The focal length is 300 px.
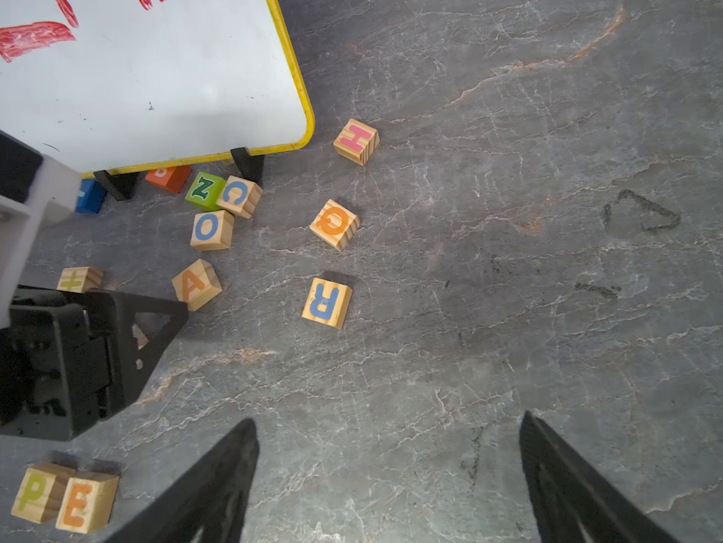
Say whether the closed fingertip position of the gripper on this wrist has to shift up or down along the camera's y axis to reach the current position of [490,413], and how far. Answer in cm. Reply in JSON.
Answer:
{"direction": "down", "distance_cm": 3.9}

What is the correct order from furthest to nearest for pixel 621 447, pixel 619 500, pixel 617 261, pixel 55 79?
pixel 55 79
pixel 617 261
pixel 621 447
pixel 619 500

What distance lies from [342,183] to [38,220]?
0.189 metres

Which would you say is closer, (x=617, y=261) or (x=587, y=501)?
(x=587, y=501)

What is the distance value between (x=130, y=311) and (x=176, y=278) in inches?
3.76

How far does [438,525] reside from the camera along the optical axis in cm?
18.9

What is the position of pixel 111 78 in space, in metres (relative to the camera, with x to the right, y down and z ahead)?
(-0.198, -0.144, 0.258)

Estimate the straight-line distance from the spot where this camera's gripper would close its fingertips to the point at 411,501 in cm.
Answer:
13.6

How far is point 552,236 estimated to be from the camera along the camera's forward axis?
21.7 cm

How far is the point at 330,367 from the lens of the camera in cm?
23.4

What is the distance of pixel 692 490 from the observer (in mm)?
160

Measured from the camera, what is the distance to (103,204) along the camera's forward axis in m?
0.344

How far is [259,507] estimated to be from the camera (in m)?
0.220

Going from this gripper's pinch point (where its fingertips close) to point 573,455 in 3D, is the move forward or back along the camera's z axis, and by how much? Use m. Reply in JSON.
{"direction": "back", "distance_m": 0.025}

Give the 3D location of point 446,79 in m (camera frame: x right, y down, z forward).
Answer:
(0.082, -0.171, 0.280)

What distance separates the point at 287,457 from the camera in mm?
224

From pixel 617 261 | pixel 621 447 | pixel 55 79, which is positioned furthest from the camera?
pixel 55 79

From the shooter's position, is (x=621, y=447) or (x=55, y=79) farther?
(x=55, y=79)

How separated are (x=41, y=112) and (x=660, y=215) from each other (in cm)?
51.4

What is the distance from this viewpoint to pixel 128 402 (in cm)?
19.0

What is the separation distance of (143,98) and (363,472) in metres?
0.321

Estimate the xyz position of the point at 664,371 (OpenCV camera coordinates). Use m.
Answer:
(0.193, 0.059, 0.178)

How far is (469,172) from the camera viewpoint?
248 millimetres

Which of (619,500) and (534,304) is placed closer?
(619,500)

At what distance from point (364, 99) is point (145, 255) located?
254mm

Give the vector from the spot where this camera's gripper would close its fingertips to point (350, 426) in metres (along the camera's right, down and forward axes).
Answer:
(-0.016, 0.053, 0.123)

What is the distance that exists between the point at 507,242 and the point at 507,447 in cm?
13.2
